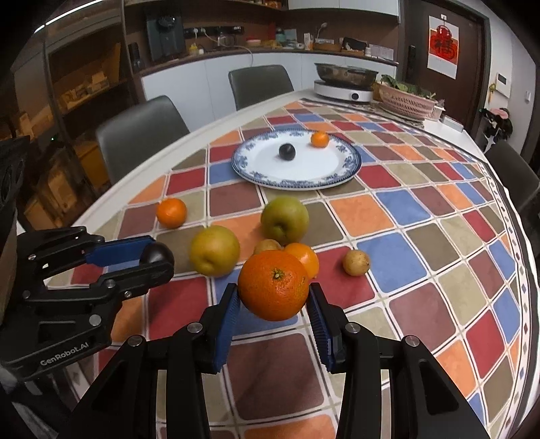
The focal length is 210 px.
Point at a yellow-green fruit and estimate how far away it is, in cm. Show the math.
Pixel: (214, 250)
Opposite edges: (214, 225), (214, 276)
Size in pixels = 276 - 225 = 51 px
Actual size ≈ 4.5 cm
Distance = focal length · actual size / size in pixels = 210 · 4.5 / 51 = 18.5 cm
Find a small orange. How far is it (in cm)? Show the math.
Pixel: (302, 252)
Opposite edges: (292, 243), (317, 273)
Size in pixels = √((317 - 292)² + (273 - 243)²) = 39 px
Actual size ≈ 3.5 cm
Distance = focal length · actual size / size in pixels = 210 · 3.5 / 39 = 18.8 cm
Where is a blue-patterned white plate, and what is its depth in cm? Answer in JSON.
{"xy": [316, 168], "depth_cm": 31.3}
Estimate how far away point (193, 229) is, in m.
0.244
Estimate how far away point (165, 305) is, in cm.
17.8
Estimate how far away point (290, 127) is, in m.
0.449
